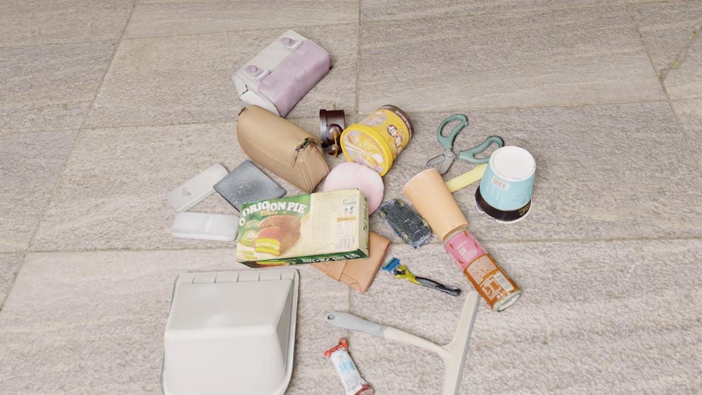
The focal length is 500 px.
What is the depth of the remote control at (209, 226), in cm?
99.9
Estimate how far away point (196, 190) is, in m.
1.046
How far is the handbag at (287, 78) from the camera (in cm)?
117.9
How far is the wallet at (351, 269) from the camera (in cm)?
91.1
